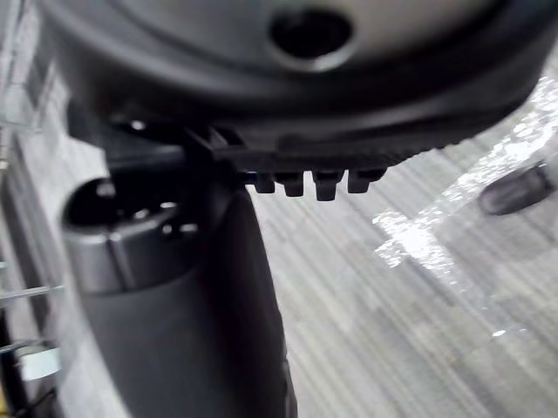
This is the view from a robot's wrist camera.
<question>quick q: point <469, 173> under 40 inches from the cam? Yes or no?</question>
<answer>Yes</answer>
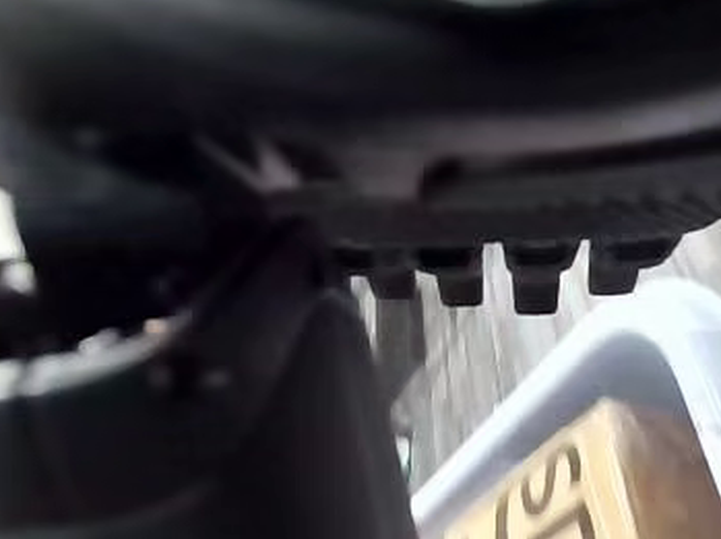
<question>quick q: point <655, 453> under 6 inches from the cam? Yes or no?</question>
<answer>No</answer>
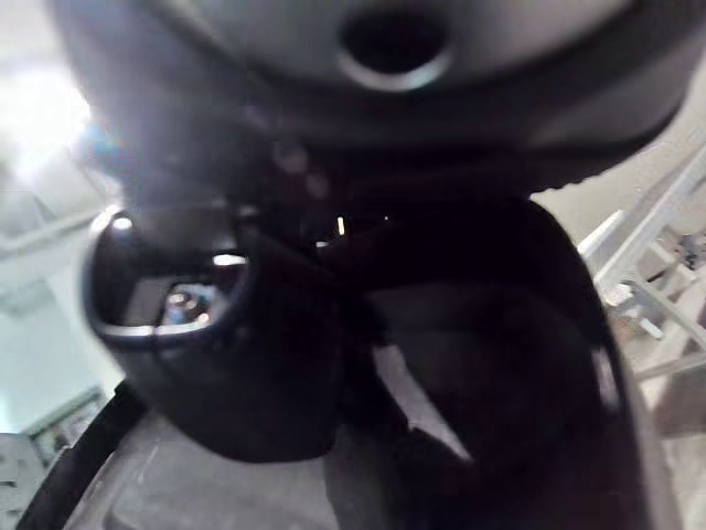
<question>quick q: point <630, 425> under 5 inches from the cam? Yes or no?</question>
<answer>Yes</answer>
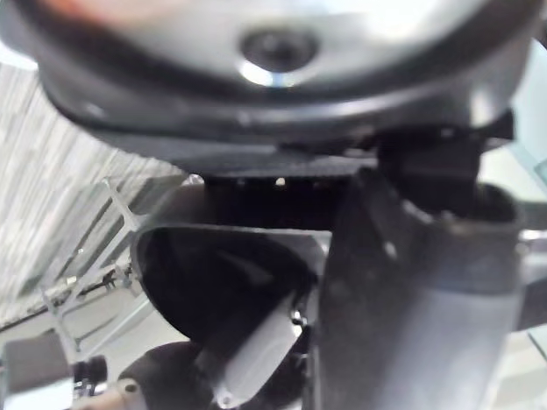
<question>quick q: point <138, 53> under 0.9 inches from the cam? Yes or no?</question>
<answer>No</answer>
